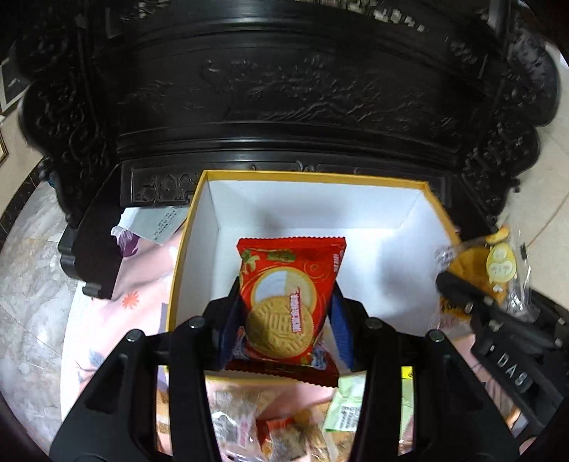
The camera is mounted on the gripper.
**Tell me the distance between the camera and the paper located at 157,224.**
337 millimetres

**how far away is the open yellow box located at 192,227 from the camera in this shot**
213 millimetres

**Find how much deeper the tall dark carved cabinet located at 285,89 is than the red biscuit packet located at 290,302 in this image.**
141 millimetres

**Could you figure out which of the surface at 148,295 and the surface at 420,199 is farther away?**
the surface at 420,199

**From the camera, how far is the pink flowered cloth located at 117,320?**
215 millimetres

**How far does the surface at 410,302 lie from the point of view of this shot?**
281 millimetres

